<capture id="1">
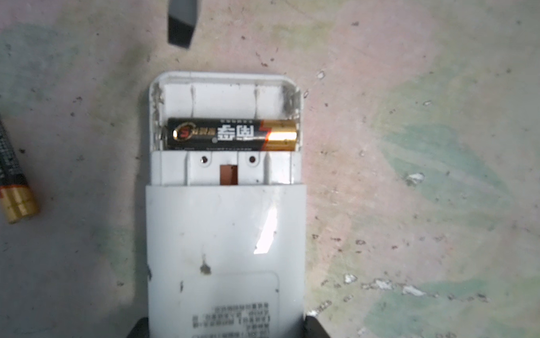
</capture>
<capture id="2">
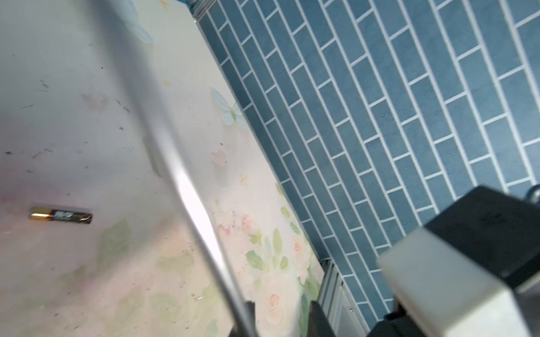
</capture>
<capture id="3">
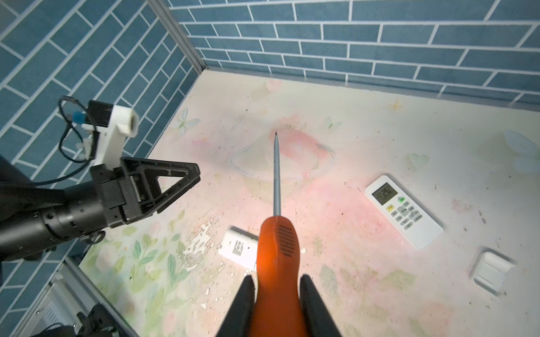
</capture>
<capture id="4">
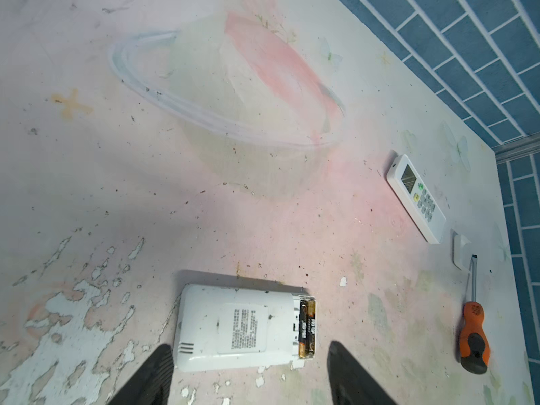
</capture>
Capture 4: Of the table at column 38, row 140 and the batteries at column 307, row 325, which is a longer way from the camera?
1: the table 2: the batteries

2

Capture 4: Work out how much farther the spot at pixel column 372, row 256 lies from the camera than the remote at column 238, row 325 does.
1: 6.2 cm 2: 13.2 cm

2

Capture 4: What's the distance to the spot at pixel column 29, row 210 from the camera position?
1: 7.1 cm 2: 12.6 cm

2

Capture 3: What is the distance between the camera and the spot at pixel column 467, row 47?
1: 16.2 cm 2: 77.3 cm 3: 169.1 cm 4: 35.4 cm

4

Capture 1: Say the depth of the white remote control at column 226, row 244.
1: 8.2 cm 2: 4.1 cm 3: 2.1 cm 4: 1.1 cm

1

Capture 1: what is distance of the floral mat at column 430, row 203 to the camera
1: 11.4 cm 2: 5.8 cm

1

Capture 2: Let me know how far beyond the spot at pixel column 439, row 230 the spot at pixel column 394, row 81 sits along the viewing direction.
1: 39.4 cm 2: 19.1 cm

1

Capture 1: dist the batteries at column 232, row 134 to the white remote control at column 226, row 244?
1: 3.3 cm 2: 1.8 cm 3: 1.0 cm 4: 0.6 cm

1

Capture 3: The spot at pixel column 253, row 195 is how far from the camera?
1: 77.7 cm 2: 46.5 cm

2

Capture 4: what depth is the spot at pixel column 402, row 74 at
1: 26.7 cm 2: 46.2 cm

2

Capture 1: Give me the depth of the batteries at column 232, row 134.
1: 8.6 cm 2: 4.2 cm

1

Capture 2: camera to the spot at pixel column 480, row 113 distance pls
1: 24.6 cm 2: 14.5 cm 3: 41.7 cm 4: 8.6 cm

3

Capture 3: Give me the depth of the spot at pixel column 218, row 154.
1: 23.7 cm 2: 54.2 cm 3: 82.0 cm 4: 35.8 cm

2

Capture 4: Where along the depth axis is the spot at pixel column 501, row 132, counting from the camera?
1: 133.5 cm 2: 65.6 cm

2

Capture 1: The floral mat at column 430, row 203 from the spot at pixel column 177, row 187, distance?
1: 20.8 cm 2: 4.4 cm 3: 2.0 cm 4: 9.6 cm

4

